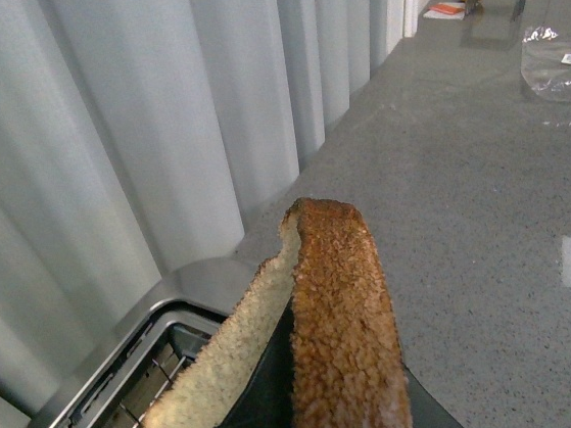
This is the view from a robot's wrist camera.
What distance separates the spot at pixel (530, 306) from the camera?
approx. 40.2 centimeters
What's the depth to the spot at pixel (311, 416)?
approx. 6.0 centimeters
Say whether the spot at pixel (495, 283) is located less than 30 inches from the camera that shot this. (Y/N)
Y
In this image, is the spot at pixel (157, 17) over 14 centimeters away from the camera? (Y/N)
Y
